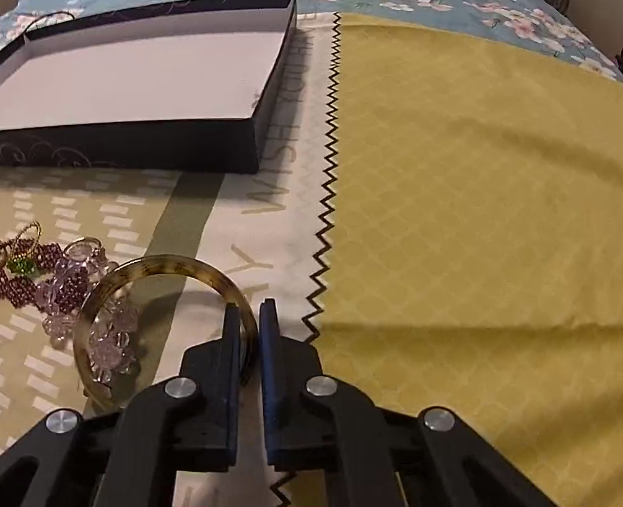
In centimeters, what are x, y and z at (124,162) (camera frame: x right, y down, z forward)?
(-9.6, -4.7, 17.7)

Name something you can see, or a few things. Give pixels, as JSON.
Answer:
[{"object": "bangle", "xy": [158, 323]}]

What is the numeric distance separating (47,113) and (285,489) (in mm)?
278

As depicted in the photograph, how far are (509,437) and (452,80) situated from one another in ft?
0.717

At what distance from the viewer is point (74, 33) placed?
274mm

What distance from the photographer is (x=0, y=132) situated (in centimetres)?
15.9

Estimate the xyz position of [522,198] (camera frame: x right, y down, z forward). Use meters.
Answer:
(0.107, -0.025, 0.168)

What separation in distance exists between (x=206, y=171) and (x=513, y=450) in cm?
17.8

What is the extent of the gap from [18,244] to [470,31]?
2.059ft

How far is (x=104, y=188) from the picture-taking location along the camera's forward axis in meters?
0.172

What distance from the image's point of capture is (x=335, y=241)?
0.154 m

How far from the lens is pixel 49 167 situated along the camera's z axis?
0.182 m

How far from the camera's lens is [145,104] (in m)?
0.214

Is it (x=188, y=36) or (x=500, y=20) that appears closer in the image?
(x=188, y=36)

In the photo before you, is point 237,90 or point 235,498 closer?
point 235,498

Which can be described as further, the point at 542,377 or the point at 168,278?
the point at 168,278

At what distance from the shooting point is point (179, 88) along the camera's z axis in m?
0.222

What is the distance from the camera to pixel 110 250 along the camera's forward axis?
0.490 ft
